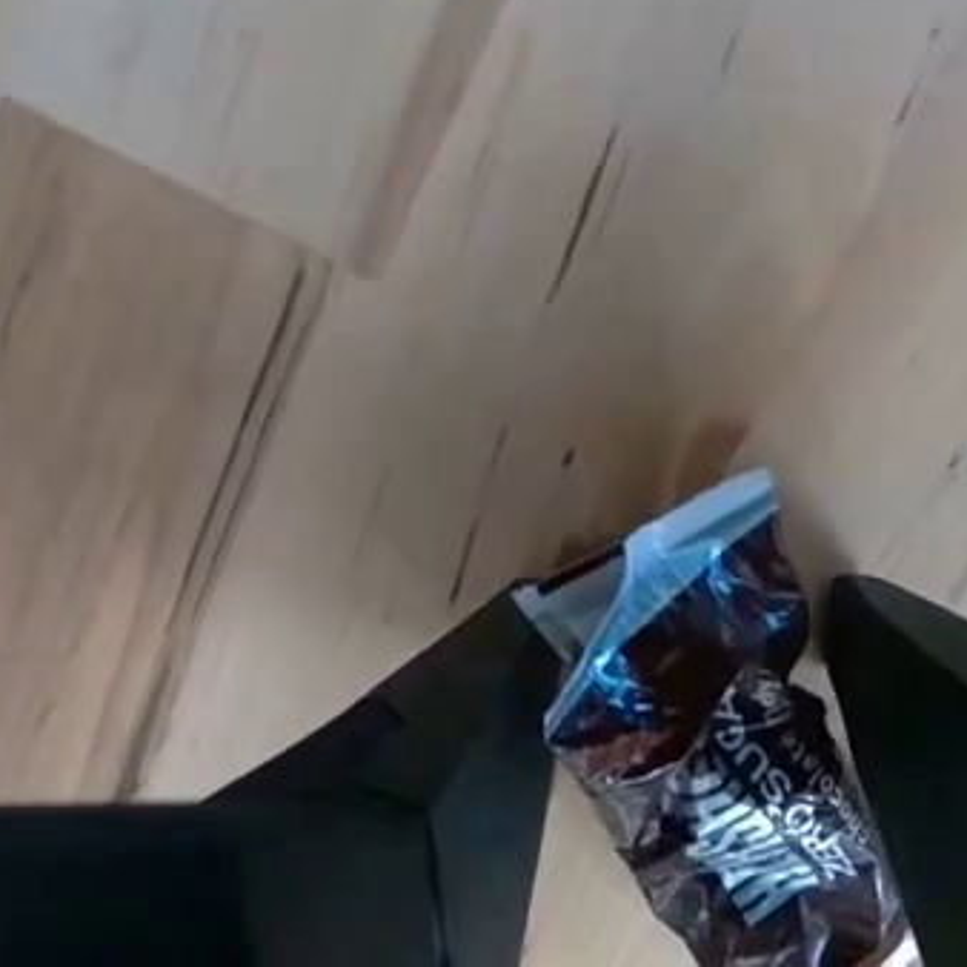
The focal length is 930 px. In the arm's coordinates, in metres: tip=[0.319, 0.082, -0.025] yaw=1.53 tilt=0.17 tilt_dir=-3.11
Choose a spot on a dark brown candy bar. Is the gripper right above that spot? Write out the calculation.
Dark brown candy bar: pixel (702, 748)
Where the gripper would land: (712, 610)
Offset right in the image ≈ -0.003 m
Offset up in the image ≈ -0.005 m
Image right, in the arm's axes = (cos(yaw), sin(yaw)) = (cos(1.53), sin(1.53)) = (0.041, 0.999)
Image up, in the arm's axes = (-sin(yaw), cos(yaw)) = (-0.999, 0.041)
Move = offset right × image right + offset up × image up = -0.003 × (0.041, 0.999) + (-0.005) × (-0.999, 0.041) = (0.005, -0.003) m
New position = tip + move = (0.319, 0.082) + (0.005, -0.003) = (0.324, 0.079) m
Length of the move = √(0.005² + (-0.003)²) = 0.006 m
Lined up (within 0.02 m)? 0.006 < 0.02, so yes
